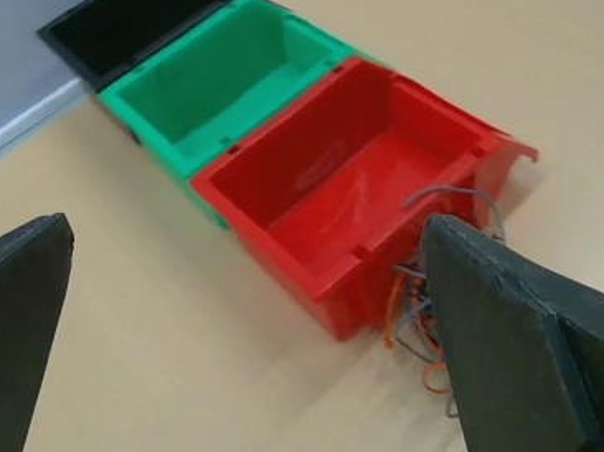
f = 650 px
how far the red bin at pixel (349, 183) from gripper fingers
Answer in m.
Answer: 0.316 m
The green bin at pixel (218, 81) sideways from the fingers: how far in m?
Answer: 0.035 m to the left
